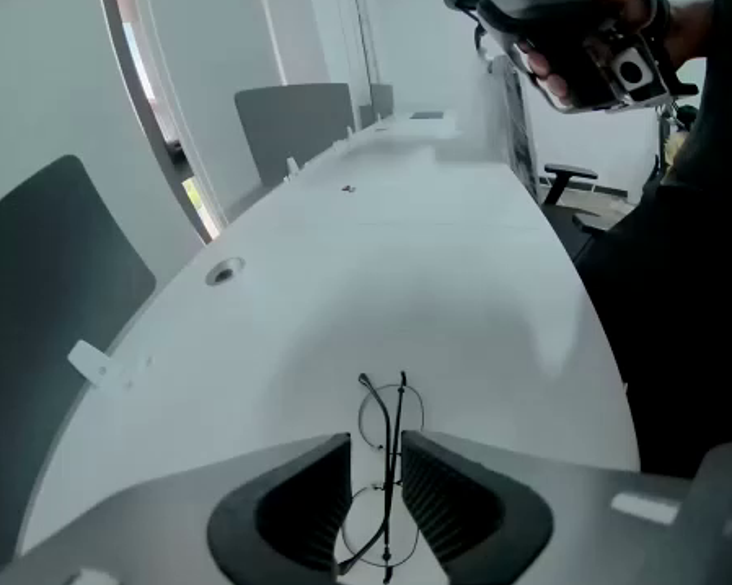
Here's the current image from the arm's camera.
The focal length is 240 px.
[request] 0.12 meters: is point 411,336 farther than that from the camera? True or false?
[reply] true
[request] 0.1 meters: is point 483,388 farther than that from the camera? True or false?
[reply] true
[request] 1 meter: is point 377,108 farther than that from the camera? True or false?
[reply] true
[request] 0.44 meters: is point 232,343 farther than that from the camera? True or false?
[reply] false
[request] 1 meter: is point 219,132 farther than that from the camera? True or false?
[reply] false
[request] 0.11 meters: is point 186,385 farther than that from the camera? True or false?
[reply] true
